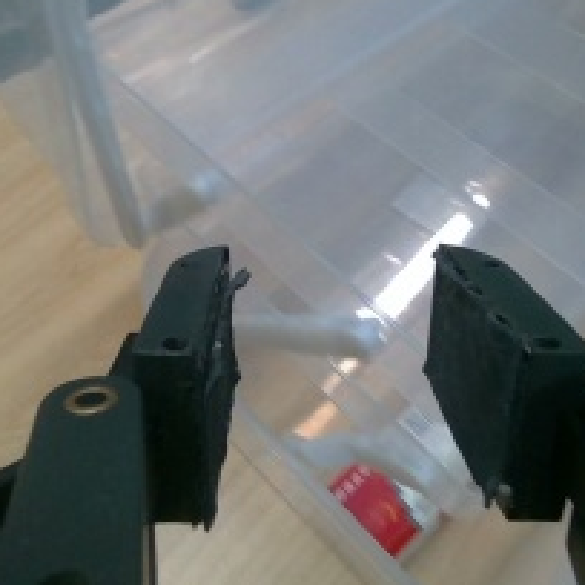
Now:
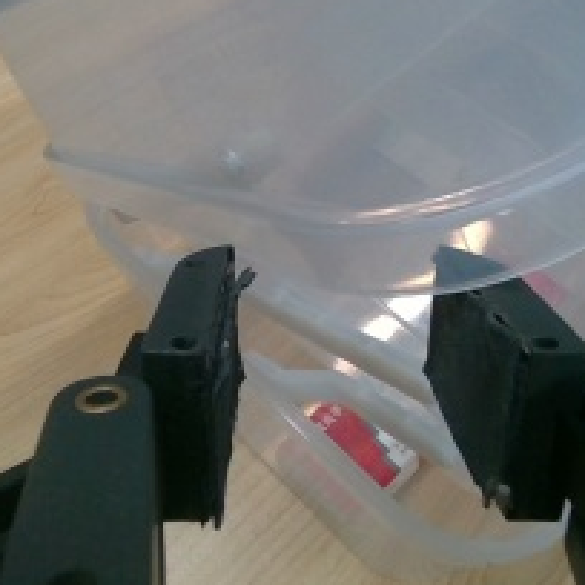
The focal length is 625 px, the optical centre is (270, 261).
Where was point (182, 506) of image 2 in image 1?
on the gripper
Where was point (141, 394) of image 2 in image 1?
on the gripper
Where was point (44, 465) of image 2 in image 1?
on the gripper
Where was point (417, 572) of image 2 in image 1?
out of view
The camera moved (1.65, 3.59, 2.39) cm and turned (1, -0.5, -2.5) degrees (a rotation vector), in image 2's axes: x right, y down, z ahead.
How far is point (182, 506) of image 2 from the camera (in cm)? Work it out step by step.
In image 1: it moves with the camera, so can't triangulate
Depth by eye ≈ 7.9 cm
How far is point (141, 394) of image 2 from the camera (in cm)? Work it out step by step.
In image 1: it moves with the camera, so can't triangulate
Depth by eye ≈ 7.0 cm
